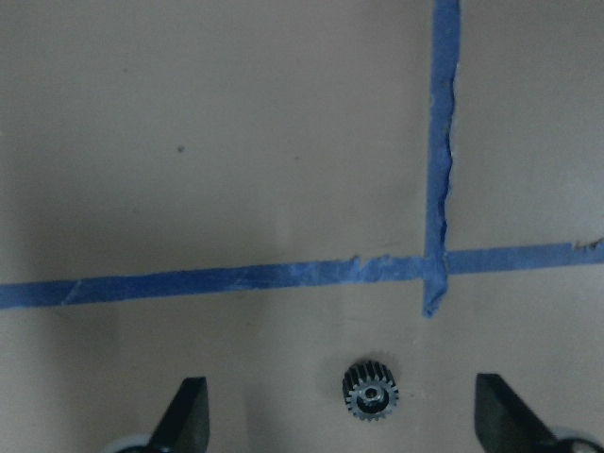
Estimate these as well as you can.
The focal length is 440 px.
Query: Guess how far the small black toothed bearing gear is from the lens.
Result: 17.9 cm.
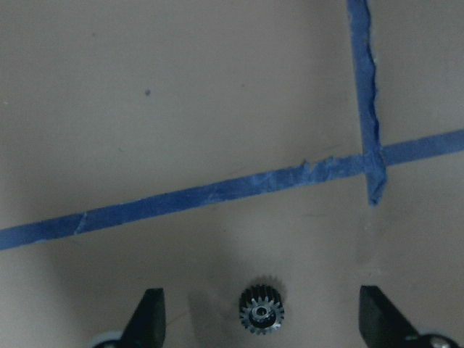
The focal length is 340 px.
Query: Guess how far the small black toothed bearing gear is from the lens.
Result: 16.8 cm.
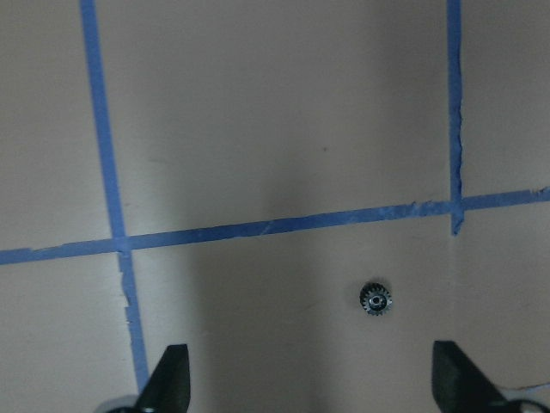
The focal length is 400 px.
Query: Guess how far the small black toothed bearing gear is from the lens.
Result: 29.5 cm.
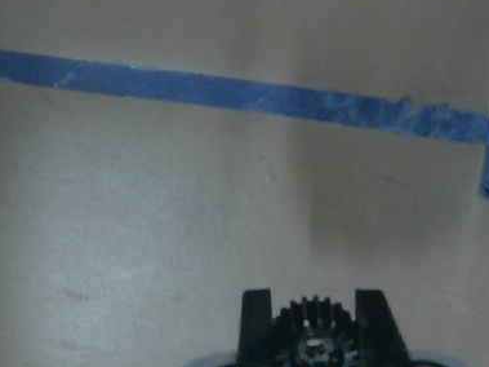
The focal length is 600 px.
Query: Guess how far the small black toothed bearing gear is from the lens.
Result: 15.0 cm.
